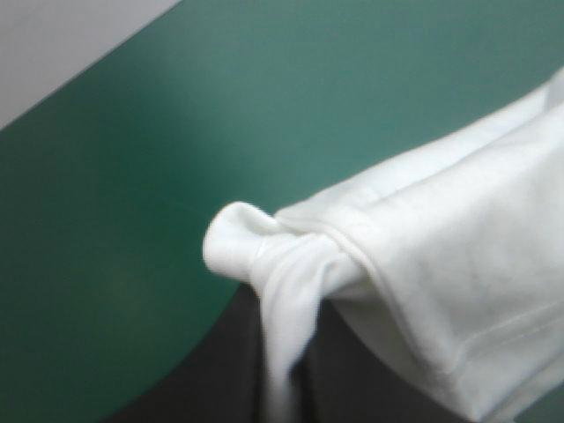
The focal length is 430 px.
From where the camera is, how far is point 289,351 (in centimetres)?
8.9

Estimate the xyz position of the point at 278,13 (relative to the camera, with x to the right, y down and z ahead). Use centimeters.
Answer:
(0.0, -21.8, 54.2)

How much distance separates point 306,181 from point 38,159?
0.35 m

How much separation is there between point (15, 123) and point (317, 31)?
42.1cm

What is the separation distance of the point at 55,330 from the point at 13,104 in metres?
0.33

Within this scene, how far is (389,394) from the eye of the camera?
0.215 feet

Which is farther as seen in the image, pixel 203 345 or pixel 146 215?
pixel 146 215

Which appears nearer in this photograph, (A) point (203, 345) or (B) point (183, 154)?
(A) point (203, 345)

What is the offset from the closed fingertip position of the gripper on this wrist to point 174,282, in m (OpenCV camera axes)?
(-0.105, 0.061, 0.318)

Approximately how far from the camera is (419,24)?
478mm

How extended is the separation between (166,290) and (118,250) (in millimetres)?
77

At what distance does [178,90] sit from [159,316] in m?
0.27

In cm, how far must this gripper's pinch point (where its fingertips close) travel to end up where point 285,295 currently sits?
2.8

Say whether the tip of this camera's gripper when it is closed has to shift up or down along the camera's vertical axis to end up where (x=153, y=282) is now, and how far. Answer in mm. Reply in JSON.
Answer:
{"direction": "down", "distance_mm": 63}

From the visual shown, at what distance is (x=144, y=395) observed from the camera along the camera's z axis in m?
0.07

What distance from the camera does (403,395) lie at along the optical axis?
0.214 ft

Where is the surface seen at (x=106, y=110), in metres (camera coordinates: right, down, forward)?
(-0.220, -0.101, 0.560)

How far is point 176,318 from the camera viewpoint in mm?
423

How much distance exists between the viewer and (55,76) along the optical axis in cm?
60.7

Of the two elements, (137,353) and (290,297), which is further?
(137,353)

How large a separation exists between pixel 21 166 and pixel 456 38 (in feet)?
1.77

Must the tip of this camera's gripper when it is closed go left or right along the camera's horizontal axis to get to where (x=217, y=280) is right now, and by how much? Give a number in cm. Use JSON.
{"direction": "left", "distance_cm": 6.1}

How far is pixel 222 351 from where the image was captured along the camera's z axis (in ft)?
0.26

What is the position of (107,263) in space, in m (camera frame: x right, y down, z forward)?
(-0.182, 0.079, 0.468)

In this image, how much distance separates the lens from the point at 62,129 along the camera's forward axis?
567 mm
